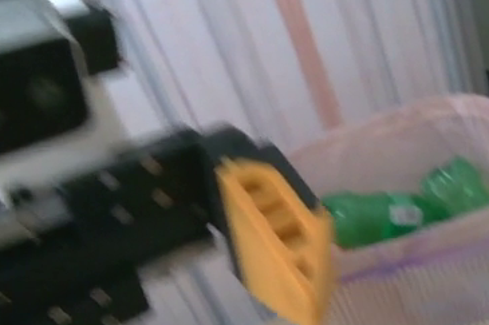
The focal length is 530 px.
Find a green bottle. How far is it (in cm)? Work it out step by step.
Position in the image: (457, 187)
Endpoints: (435, 203), (481, 175)
Apparent span = √((481 − 435)² + (203 − 175)²) = 54 px
Real span ≈ 5.4 cm
Depth = focal length × real span / apparent span = 530 × 5.4 / 54 = 53.0 cm
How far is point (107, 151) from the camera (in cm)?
20.2
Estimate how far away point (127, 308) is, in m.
0.21
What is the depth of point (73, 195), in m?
0.18
